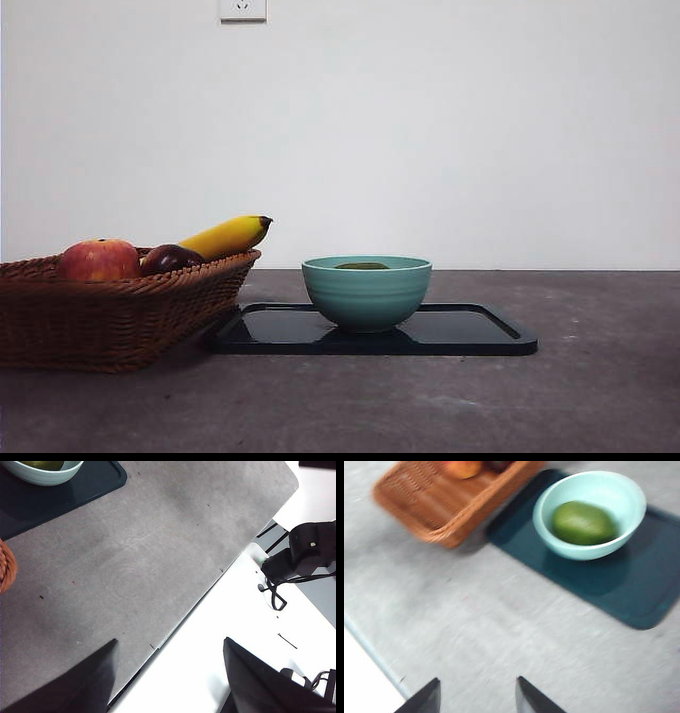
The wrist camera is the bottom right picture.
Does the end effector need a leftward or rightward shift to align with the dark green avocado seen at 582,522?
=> Confirmed: right.
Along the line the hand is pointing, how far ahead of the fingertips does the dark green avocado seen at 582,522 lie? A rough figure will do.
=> Still 26 centimetres.
